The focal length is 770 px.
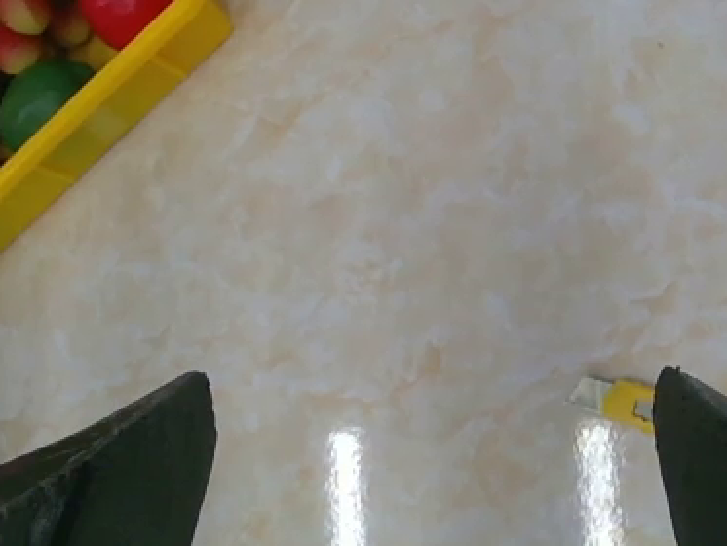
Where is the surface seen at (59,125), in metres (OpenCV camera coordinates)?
(-0.210, -0.102, 0.559)

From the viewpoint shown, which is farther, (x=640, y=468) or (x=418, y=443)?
(x=418, y=443)

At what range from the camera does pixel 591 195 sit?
43.6cm

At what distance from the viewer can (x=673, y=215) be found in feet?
1.35

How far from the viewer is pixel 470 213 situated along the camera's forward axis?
47.1 cm

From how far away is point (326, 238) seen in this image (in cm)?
51.7

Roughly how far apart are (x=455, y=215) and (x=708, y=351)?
17.2 centimetres

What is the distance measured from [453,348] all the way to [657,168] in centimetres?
16.0

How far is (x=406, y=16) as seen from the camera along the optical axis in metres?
0.52

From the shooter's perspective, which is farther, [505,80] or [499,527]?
[505,80]

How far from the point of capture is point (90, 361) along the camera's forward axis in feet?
1.96

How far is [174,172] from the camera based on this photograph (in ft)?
1.93

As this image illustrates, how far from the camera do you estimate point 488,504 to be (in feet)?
1.43

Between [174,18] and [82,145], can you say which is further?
[82,145]

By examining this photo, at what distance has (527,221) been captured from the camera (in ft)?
1.49

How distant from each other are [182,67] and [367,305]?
0.23 metres

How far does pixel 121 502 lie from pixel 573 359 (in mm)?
351

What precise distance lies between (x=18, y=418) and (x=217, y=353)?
0.19 m

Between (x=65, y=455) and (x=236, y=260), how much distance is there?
1.465 ft

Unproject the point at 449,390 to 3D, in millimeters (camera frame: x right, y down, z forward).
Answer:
(52, 71, 458)

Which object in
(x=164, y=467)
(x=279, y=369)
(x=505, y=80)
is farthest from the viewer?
(x=279, y=369)

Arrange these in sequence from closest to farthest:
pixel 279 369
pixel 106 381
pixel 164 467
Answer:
pixel 164 467, pixel 279 369, pixel 106 381

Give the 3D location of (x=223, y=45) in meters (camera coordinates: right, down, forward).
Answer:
(-0.103, -0.169, 0.586)
